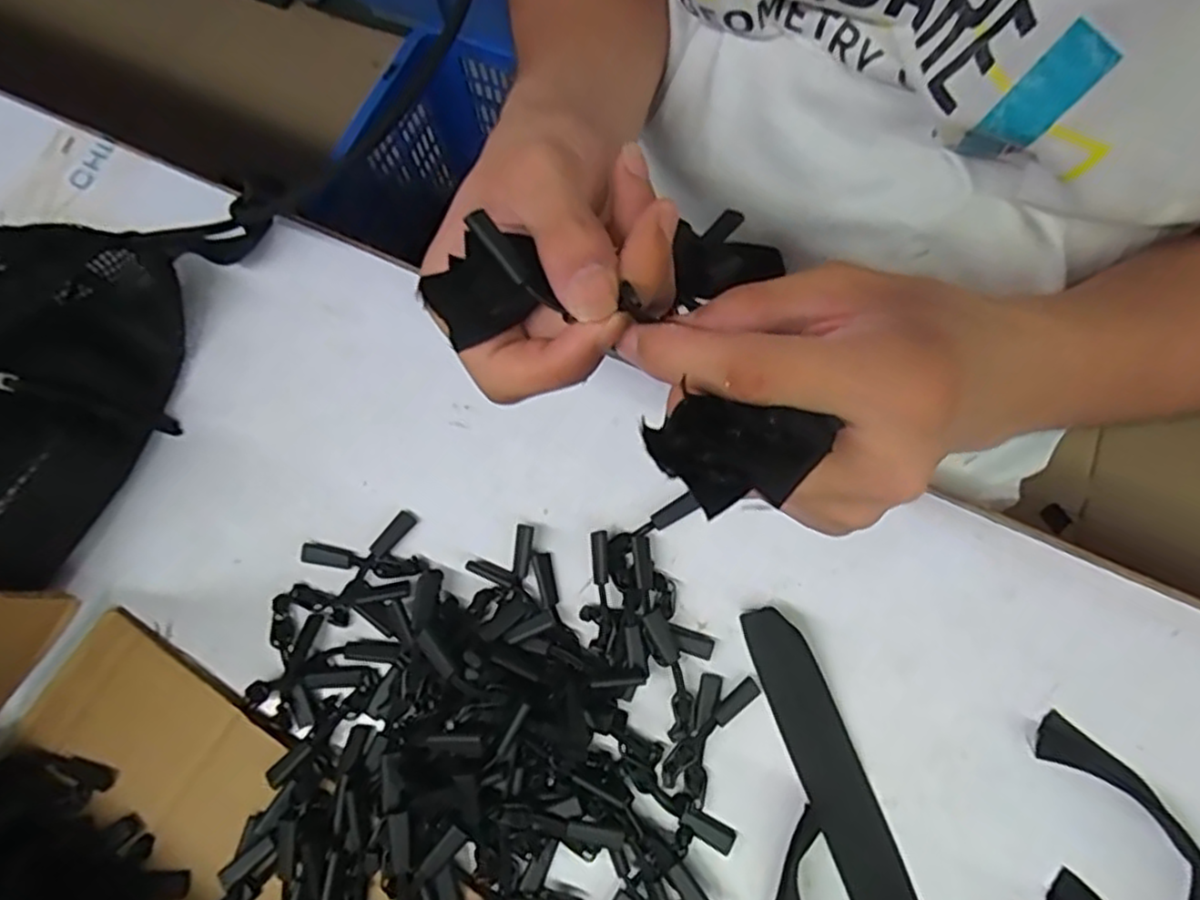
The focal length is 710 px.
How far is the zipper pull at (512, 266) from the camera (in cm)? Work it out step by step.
Edges: (475, 210), (571, 322)
Real size: about 4.2 cm
Size in pixels = sqrt((571 - 475)^2 + (322 - 210)^2) = 148 px
Depth = focal length * real size / size in pixels = 710 * 4.2 / 148 = 20.1 cm
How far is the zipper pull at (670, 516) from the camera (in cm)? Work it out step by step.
Edges: (636, 535), (695, 498)
Real size: about 3.2 cm
Size in pixels = sqrt((695 - 636)^2 + (535 - 498)^2) = 70 px
Depth = focal length * real size / size in pixels = 710 * 3.2 / 70 = 32.5 cm
